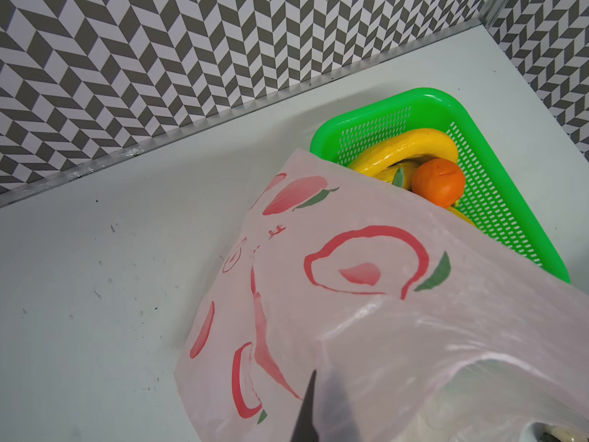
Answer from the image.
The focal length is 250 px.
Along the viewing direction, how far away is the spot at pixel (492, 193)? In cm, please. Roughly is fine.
Roughly 35 centimetres.

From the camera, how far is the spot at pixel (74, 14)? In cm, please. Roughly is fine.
Roughly 34 centimetres.

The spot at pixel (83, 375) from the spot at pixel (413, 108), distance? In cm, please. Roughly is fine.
Roughly 62 centimetres.

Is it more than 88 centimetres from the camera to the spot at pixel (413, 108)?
Nope.

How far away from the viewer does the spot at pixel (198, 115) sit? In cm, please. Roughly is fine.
Roughly 51 centimetres.

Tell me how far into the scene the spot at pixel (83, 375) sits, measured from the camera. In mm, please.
Roughly 357 millimetres.

